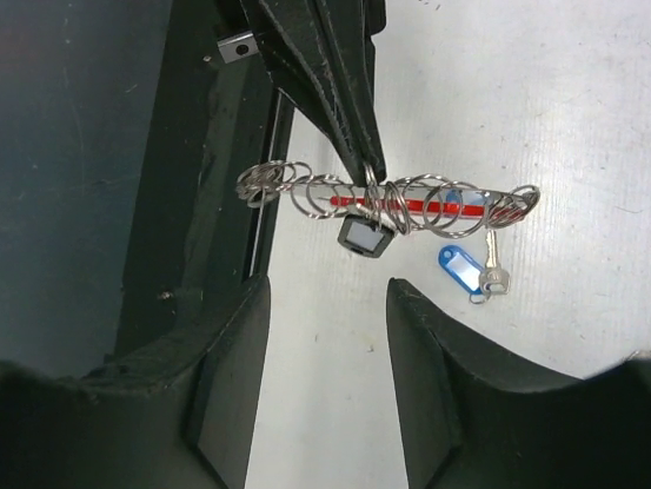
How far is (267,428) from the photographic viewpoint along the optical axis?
1.371 feet

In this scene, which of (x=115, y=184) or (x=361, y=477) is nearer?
(x=361, y=477)

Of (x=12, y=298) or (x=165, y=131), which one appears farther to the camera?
(x=12, y=298)

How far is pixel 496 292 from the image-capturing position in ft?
1.210

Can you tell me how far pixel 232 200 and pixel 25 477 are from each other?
0.420 metres

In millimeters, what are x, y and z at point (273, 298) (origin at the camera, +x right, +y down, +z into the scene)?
(-47, 49, 427)

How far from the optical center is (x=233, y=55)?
0.705 ft

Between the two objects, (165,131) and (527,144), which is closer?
(527,144)

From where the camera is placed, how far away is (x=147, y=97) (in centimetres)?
48.8

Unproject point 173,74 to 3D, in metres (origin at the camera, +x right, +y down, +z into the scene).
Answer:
(-0.158, -0.177, 0.480)

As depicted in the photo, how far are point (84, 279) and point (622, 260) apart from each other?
1.645ft

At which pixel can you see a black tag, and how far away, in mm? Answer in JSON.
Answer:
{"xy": [363, 235], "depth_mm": 189}

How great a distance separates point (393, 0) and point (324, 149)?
0.152 metres

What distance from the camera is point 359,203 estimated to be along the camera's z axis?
0.179 meters

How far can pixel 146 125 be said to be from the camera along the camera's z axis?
48.5 centimetres

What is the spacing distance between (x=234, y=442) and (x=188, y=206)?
38.8cm

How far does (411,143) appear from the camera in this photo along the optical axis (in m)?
0.403

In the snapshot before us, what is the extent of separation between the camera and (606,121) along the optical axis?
359 mm

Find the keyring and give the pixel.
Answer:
(389, 200)

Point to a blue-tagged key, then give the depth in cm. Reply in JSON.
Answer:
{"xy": [466, 269], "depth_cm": 37.9}
